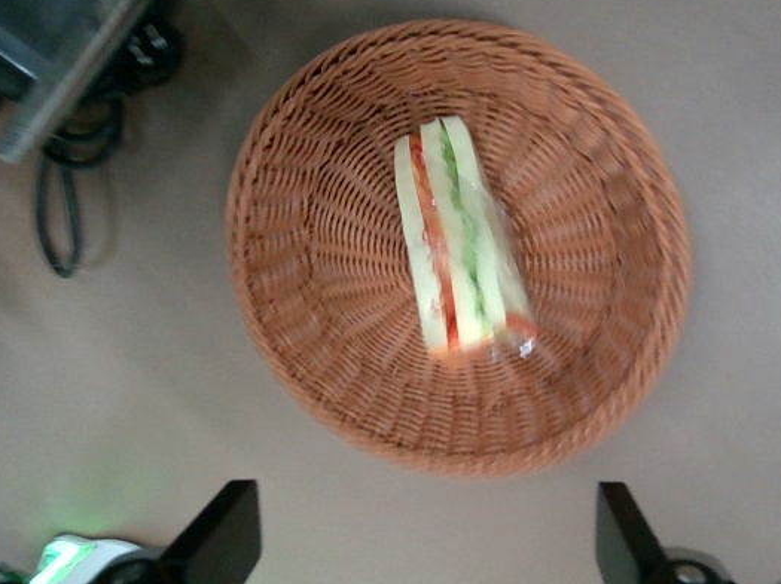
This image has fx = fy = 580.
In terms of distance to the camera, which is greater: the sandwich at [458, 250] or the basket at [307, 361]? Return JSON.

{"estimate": "basket"}

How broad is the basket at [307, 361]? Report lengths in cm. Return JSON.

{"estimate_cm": 28.9}

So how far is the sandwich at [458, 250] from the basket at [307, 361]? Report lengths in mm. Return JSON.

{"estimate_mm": 177}

